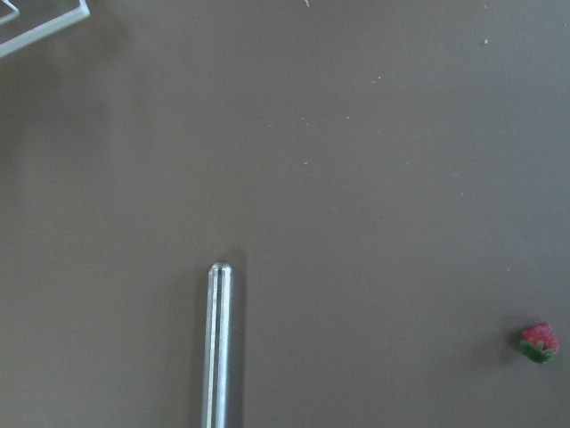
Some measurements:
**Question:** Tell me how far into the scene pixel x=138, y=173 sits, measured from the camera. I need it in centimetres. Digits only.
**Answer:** 39.5

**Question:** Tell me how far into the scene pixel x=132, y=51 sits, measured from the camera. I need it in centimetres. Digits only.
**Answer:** 39.8

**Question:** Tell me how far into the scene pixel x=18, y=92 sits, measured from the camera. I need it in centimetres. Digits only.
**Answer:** 39.6

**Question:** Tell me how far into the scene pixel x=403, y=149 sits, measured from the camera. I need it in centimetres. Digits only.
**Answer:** 39.9

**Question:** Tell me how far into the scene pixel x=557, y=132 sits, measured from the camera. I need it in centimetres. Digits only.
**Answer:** 40.1

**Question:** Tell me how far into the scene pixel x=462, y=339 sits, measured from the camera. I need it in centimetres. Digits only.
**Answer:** 39.6

